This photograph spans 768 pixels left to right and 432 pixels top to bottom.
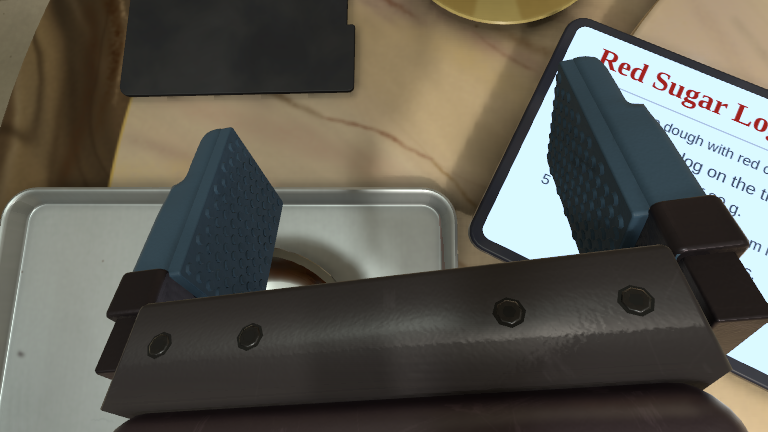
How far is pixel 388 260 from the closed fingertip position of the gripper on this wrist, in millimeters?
150

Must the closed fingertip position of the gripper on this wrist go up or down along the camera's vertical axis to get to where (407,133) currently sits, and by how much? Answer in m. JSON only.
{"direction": "up", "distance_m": 0.035}

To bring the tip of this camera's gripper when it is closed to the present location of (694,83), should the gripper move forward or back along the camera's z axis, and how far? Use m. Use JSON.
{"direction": "forward", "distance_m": 0.108}

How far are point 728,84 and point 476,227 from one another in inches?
6.73

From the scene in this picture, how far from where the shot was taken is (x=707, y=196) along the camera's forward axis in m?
0.071

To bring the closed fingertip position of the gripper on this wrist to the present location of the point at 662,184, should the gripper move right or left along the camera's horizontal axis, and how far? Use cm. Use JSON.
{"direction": "right", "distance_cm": 4.8}

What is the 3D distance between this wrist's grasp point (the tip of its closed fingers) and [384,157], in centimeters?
15.5

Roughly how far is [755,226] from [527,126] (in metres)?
0.134

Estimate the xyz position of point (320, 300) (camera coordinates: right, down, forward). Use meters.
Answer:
(-0.011, 0.015, 0.070)

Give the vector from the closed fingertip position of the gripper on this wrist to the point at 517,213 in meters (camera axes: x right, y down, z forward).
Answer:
(0.072, 0.022, 0.101)

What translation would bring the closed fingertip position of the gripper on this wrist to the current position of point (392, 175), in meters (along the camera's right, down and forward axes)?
(0.002, -0.005, 0.152)

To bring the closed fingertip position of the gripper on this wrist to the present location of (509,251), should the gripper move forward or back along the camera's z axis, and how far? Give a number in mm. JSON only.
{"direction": "forward", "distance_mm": 98}

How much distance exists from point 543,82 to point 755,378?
19.5cm

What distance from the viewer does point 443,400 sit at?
0.058 meters

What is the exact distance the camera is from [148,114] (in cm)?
29.9

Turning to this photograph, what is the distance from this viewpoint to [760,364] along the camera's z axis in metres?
0.210

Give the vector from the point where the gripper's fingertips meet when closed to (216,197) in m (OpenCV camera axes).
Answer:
(-0.050, 0.018, -0.019)

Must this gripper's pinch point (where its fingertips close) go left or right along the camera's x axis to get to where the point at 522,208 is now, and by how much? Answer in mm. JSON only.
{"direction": "right", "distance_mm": 75}

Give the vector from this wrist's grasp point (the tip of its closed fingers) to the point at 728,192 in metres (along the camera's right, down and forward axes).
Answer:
(0.189, 0.010, 0.097)

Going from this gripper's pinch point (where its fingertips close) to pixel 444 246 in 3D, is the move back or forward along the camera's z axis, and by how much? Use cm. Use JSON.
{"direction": "forward", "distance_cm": 13.6}
